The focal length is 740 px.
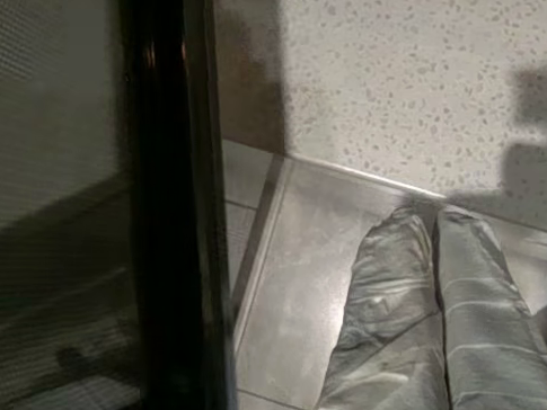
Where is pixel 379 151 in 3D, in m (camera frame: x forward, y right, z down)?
(0.385, 0.057, -0.027)

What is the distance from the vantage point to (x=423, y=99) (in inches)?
15.05

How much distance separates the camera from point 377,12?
390 millimetres

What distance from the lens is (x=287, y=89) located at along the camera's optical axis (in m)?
0.40

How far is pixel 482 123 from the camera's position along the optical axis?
376 mm

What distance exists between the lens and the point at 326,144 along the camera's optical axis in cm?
39.0

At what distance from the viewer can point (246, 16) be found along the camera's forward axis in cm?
40.3

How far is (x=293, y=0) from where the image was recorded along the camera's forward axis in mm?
399

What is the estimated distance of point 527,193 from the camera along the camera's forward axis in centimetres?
36.9

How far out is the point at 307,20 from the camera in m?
0.40

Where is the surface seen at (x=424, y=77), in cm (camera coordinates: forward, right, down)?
(38.3, 7.9, -6.6)
